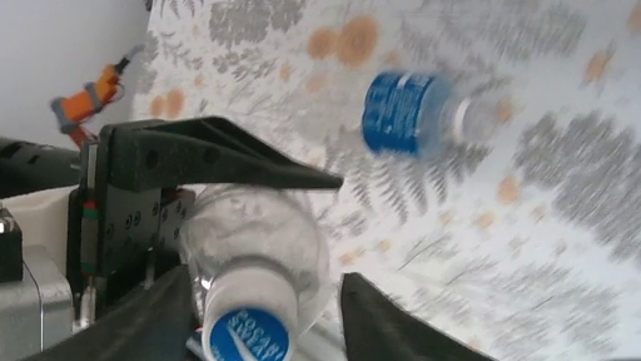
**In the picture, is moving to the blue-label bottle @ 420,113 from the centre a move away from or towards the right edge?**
towards

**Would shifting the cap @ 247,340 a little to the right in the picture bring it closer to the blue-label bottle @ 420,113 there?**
yes

